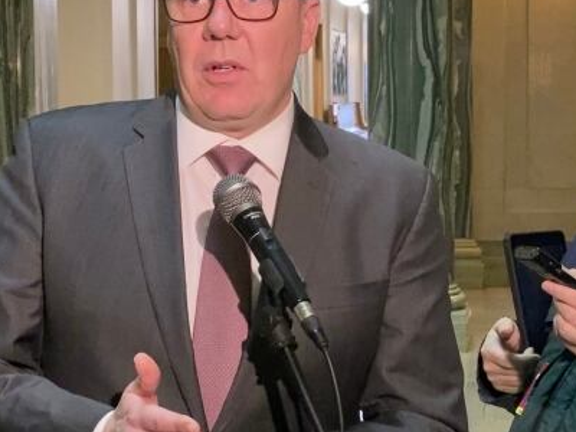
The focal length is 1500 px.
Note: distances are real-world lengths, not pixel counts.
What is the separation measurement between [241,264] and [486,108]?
1022cm

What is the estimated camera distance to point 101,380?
6.81ft

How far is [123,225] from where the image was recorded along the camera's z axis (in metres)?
2.11

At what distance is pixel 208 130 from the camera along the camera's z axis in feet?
7.18

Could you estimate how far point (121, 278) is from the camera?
2.07 metres

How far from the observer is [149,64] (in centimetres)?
1632

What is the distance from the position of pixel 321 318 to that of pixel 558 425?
713 mm

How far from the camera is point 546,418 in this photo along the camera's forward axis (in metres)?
2.63

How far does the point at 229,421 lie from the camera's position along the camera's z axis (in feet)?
6.70

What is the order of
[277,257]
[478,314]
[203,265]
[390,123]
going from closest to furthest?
1. [277,257]
2. [203,265]
3. [390,123]
4. [478,314]

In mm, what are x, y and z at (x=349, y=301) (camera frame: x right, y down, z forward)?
(86, 121, 2106)

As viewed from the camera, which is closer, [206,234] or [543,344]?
[206,234]

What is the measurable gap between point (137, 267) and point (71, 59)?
41.6ft

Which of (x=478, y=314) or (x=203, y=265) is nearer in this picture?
(x=203, y=265)

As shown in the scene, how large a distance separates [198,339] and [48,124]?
0.40m

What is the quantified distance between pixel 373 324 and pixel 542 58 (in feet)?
33.8

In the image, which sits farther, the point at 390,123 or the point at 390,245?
the point at 390,123

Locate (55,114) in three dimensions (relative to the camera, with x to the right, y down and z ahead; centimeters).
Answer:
(-35, -15, 225)

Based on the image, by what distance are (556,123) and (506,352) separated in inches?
378

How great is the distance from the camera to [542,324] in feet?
8.90

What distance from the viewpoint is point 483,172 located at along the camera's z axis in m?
12.2

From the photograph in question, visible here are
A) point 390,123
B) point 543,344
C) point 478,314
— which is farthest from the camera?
point 478,314

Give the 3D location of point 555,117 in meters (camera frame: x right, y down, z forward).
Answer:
(2.16, -0.80, 12.16)
